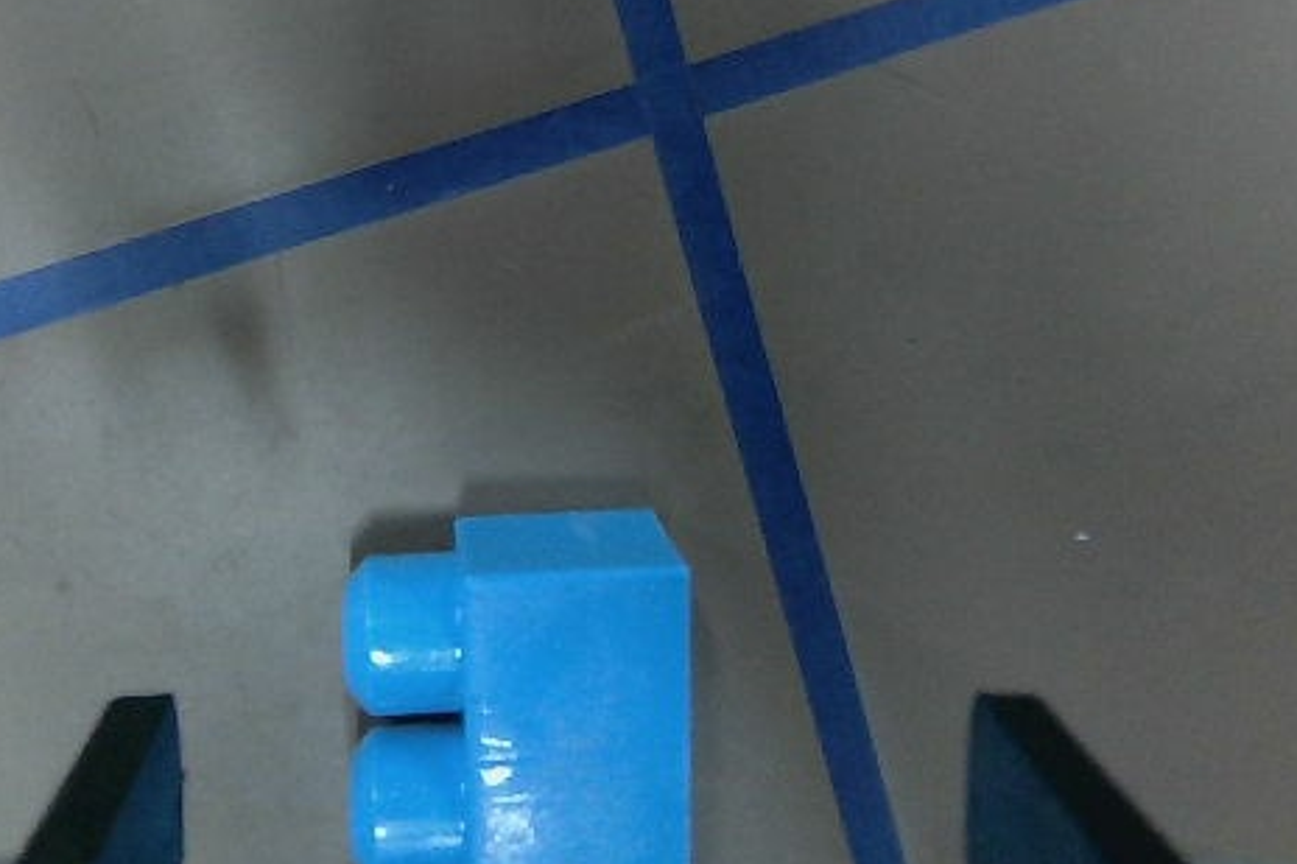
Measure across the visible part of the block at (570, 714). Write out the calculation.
True span ≈ 5.3 cm
Endpoints: (373, 714), (689, 714)
Apparent span = 689 − 373 = 316 px
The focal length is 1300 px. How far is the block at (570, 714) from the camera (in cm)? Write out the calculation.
Depth = focal length × true span / apparent span = 1300 × 5.3 / 316 = 21.8 cm
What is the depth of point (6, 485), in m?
0.234
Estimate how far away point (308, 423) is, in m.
0.237
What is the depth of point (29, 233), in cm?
22.9
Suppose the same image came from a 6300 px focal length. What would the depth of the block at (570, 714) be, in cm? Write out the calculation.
Depth = focal length × true span / apparent span = 6300 × 5.3 / 316 = 105.7 cm
